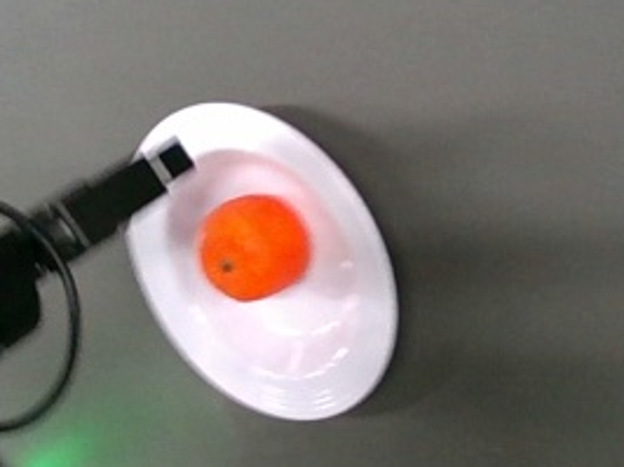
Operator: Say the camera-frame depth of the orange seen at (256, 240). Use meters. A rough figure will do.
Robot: 0.55 meters
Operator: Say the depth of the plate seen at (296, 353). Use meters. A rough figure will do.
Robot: 0.61 meters
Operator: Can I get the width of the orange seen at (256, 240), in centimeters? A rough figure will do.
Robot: 7 centimeters
